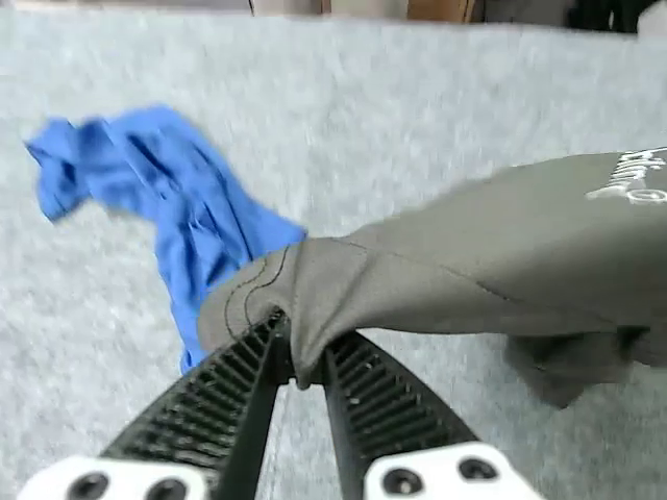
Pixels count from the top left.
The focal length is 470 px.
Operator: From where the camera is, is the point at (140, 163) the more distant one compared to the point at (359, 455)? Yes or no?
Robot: Yes.
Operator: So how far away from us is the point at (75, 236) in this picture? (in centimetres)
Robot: 43.2
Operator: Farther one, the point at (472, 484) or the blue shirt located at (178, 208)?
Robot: blue shirt located at (178, 208)
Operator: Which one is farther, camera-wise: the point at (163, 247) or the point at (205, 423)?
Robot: point at (163, 247)
